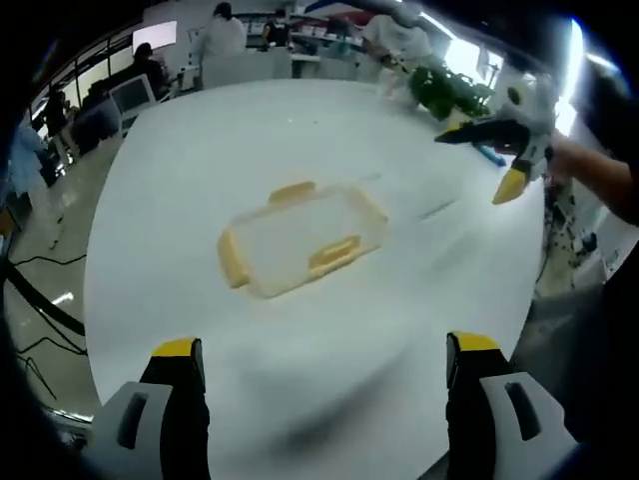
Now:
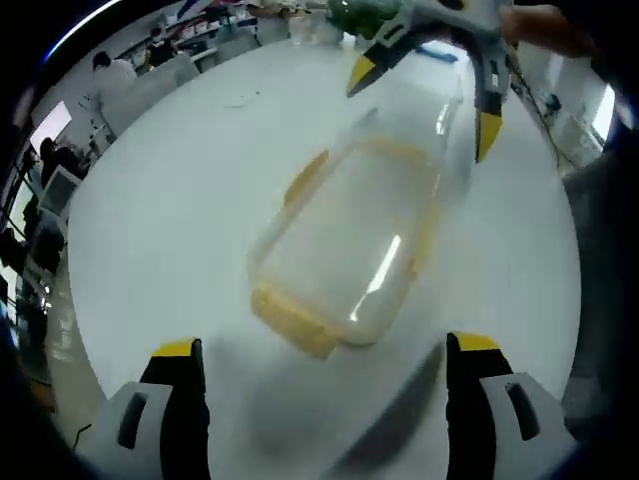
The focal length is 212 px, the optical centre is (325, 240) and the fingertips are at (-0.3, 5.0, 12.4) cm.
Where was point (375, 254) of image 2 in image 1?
[299, 253]
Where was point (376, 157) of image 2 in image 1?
[348, 204]
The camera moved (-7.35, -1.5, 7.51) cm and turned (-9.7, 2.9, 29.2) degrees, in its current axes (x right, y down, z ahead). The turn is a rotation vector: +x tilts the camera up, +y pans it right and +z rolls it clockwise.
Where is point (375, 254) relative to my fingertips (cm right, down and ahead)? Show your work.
In image 1: (299, 253)
Lens distortion: small
Without the rotation = (299, 253) rotated by (9.7, -2.9, -29.2) degrees = (289, 232)
Parallax in x = 289 - 375 = -86 px
Pixels from centre = 289 - 325 = -36 px
Depth = (focal length * move right - pixels from centre * move ahead) / parallax = (212 * (-7.35) - (-36) * 7.51) / (-86) = (-1558.2 - (-270.36)) / (-86) = -1287.84 / (-86) = 15.0 cm
Right of the camera = (x - centre x) * depth / focal length = (375 - 325) * 15.0 / 212 = 3.5 cm
Down from the camera = (y - centre y) * depth / focal length = (254 - 240) * 15.0 / 212 = 1.0 cm
From the fingertips = (right, down, depth) - fingertips = (3.5, 1.0, 15.0) - (-0.3, 5.0, 12.4) = (3.8, -4.0, 2.6) cm
Would closing now pinch that exact spot? no
